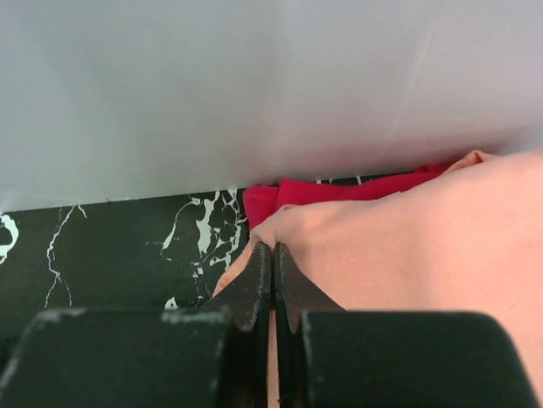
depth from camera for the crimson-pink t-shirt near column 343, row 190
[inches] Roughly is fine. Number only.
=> 10
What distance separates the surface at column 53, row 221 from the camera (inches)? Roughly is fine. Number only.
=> 9
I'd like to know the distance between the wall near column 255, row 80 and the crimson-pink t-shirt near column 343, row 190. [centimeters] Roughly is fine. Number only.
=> 12
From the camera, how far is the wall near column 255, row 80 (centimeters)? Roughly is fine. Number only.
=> 14
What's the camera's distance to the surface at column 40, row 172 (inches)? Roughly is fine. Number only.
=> 7
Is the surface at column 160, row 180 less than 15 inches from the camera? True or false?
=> True.
